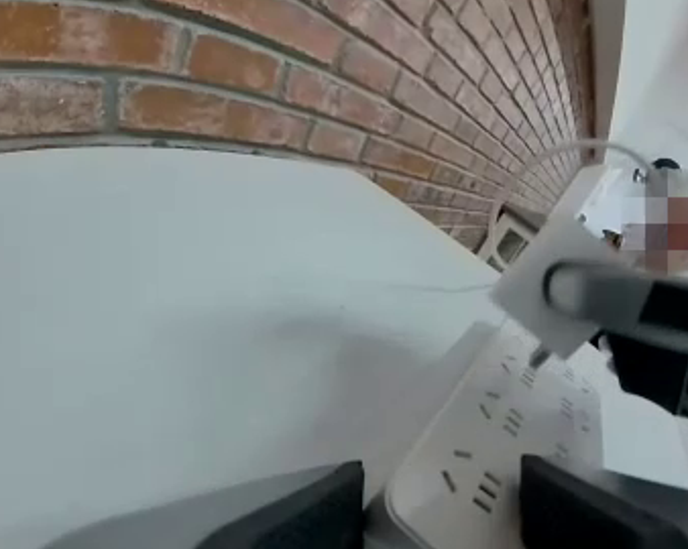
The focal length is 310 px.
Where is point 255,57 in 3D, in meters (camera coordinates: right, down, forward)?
(-0.110, -0.239, 0.326)

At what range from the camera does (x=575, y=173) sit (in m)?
2.007

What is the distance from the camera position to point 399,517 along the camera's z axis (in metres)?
0.071

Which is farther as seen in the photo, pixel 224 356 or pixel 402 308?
pixel 402 308

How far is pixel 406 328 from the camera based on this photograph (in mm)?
218

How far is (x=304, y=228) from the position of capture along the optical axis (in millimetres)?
293

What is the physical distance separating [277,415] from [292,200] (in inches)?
9.59

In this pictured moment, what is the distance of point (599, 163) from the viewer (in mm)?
1941

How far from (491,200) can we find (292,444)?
47.16 inches

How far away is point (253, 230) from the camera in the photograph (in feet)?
0.857

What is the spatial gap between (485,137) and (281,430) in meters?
0.881

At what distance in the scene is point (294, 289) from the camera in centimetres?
21.7

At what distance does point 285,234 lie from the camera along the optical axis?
273 millimetres

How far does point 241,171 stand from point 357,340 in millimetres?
247

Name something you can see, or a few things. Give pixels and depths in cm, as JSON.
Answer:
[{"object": "strip", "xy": [485, 452], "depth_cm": 8.9}, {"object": "charger", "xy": [528, 289], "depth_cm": 12.3}]

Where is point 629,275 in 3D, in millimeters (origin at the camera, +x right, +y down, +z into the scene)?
(109, -3, 86)

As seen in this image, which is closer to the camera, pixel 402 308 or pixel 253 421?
pixel 253 421

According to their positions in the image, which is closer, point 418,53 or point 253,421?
point 253,421
